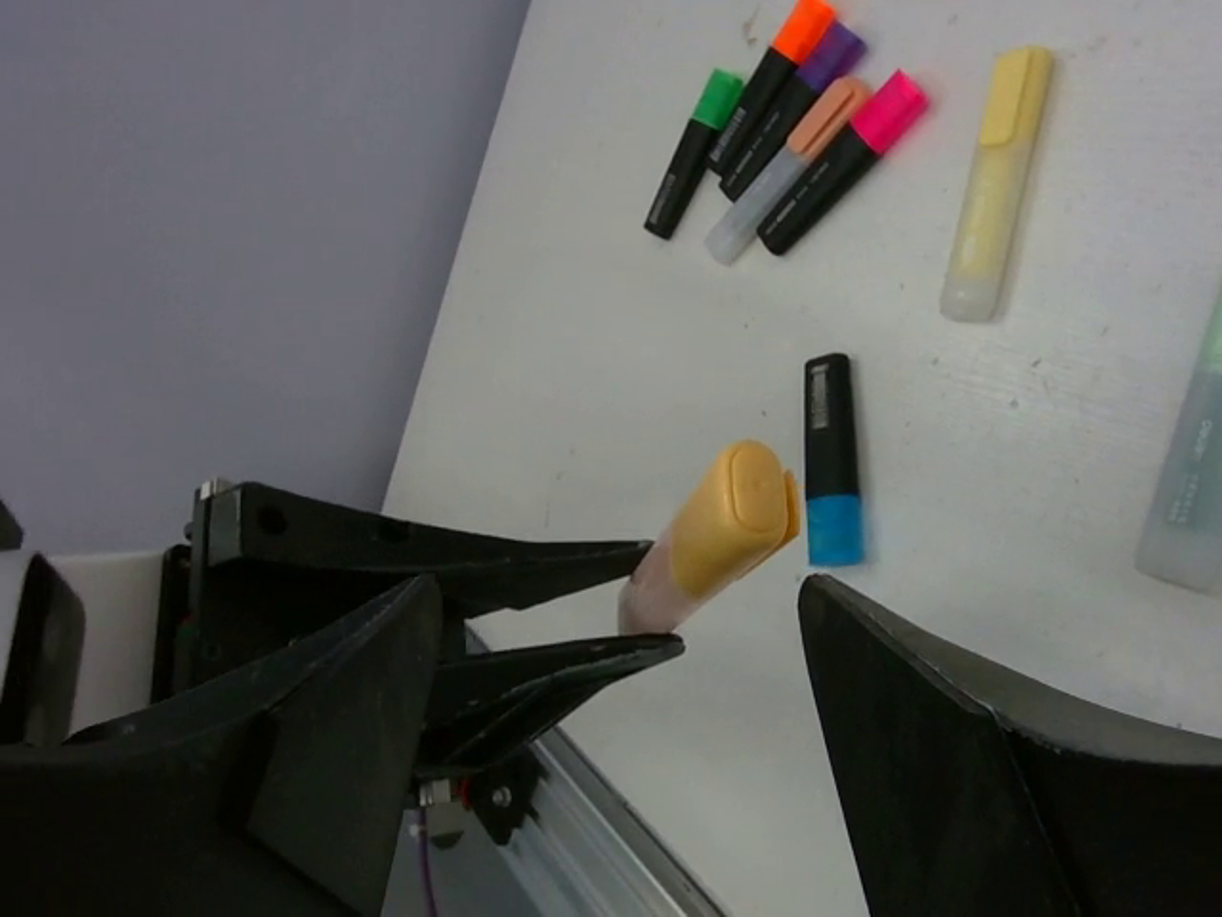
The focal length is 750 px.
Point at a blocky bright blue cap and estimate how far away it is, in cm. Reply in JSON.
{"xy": [833, 516], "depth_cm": 35.5}
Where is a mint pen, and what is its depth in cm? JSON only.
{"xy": [1180, 535], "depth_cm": 26.4}
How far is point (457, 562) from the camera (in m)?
0.207
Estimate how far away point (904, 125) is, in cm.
36.3
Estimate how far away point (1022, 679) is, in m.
0.091
